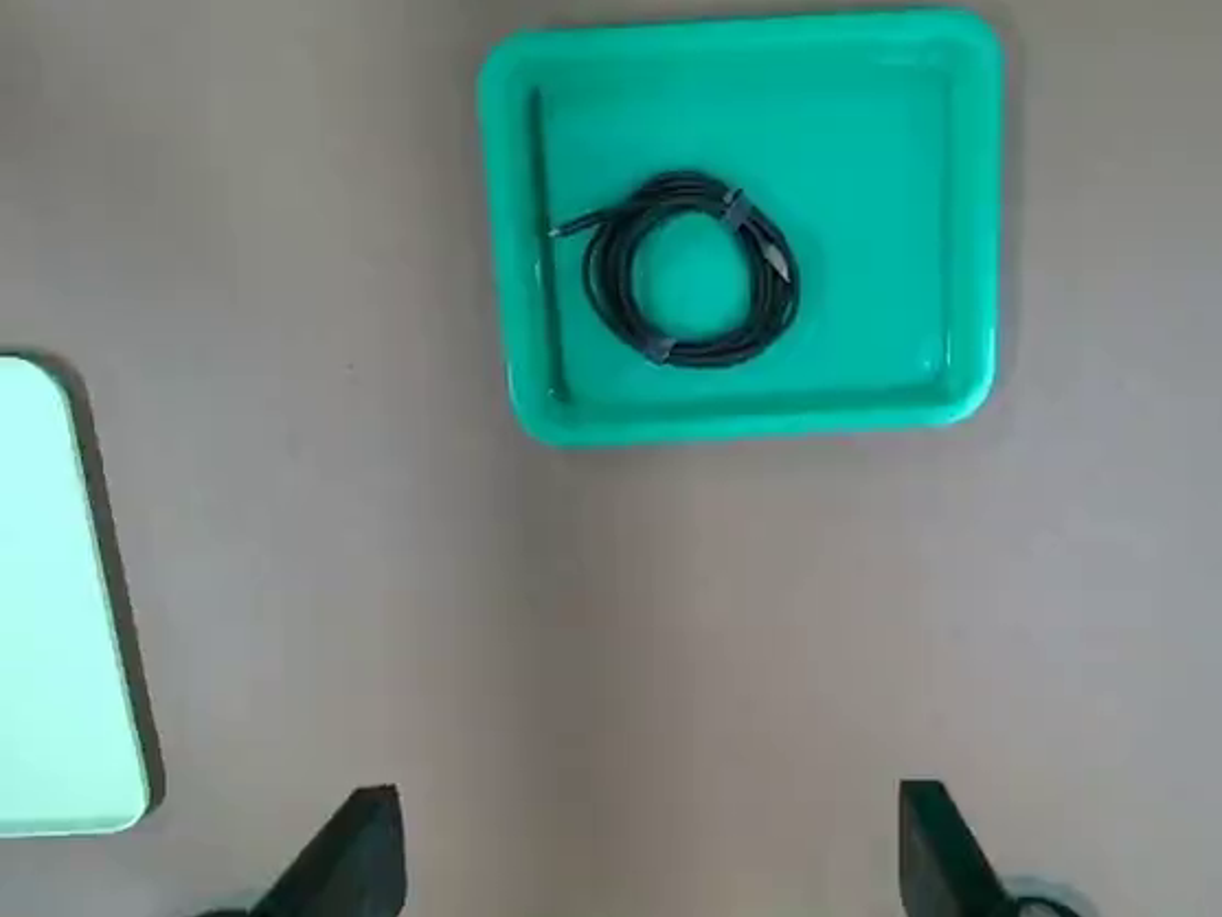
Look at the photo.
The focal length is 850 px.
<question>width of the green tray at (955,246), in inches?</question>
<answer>13.3</answer>
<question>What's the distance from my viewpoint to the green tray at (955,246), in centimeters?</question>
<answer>57.9</answer>
